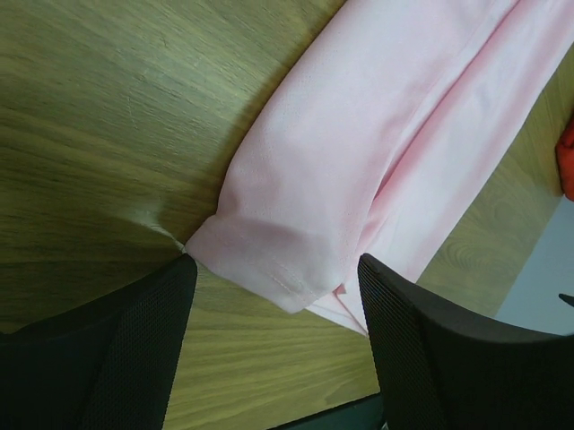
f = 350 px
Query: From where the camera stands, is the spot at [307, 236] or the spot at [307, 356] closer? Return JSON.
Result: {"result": "spot at [307, 236]"}
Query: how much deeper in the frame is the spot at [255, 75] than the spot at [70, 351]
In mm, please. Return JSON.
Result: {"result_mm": 75}
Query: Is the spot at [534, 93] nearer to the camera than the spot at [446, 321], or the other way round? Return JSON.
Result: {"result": "spot at [446, 321]"}
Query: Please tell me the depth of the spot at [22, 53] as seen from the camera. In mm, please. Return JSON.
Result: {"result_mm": 94}
